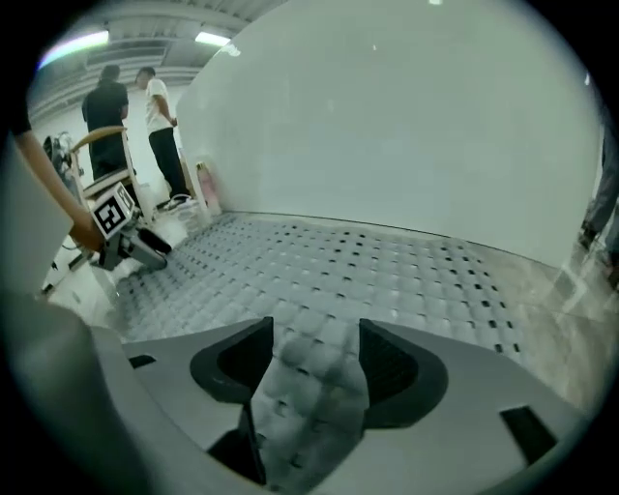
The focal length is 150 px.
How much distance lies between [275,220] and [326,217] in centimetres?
12.8

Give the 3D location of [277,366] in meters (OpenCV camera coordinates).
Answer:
(-0.027, 0.096, 0.095)

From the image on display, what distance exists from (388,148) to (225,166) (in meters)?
0.465

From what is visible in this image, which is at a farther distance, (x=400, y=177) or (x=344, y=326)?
(x=400, y=177)

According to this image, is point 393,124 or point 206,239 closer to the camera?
point 393,124

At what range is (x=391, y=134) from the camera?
18.5 cm

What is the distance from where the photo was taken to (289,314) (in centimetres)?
13.6

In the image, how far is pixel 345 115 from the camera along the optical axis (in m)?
0.198

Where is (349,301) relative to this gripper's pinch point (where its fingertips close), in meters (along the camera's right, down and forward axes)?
(0.045, 0.003, 0.034)

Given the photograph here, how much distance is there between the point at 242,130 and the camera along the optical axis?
11.91 inches

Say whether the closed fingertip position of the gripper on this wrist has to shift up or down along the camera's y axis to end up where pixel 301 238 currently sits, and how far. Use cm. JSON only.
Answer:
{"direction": "up", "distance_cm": 6.8}

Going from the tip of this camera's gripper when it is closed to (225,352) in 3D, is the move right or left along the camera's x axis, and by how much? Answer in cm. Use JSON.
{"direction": "left", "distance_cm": 3.0}

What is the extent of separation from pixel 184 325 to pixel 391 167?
14.68 inches

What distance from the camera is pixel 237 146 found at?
0.340 metres

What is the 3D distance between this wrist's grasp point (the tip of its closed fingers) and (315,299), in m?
0.043

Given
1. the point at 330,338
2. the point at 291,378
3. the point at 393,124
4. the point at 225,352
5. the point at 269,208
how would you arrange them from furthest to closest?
the point at 269,208 > the point at 393,124 > the point at 330,338 > the point at 291,378 > the point at 225,352

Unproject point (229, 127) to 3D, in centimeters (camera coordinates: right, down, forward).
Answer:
(-23.1, -33.6, 31.3)

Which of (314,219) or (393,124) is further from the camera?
(314,219)

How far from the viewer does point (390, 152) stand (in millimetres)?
201

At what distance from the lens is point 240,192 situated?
17.12 inches

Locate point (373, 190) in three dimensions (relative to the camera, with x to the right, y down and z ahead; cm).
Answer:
(11.5, -10.3, 25.0)

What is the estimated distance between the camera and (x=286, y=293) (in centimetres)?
15.9

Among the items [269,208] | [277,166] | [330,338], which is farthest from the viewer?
[269,208]

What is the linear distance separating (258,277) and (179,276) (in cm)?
16.4

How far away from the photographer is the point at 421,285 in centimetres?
13.9

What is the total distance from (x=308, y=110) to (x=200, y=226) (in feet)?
1.522

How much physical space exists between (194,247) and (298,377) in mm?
354
